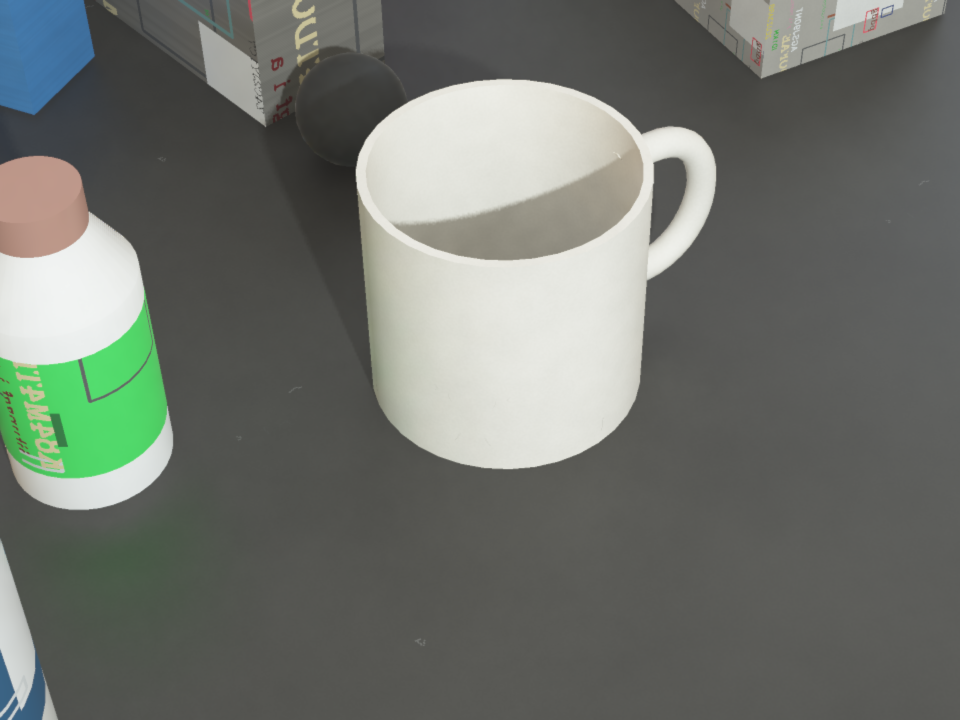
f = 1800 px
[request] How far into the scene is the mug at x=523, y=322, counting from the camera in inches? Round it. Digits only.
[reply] 21
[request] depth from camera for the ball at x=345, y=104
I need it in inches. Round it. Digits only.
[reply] 26
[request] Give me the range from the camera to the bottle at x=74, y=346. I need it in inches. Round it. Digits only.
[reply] 21
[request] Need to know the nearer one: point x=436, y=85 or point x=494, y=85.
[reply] point x=494, y=85
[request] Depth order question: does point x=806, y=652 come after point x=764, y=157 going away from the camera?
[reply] Nope
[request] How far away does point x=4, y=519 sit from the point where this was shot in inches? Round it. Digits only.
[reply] 22
